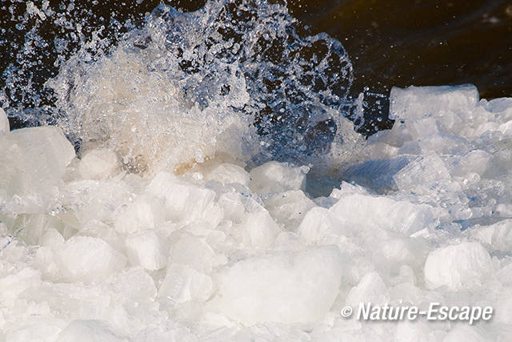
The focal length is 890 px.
Q: How far away from the viewer does the ice chunk at (280, 286) sit, in m?
A: Roughly 2.00 metres.
Q: Compute the real length of the ice chunk at (280, 286). [m]
A: Roughly 0.30 metres.
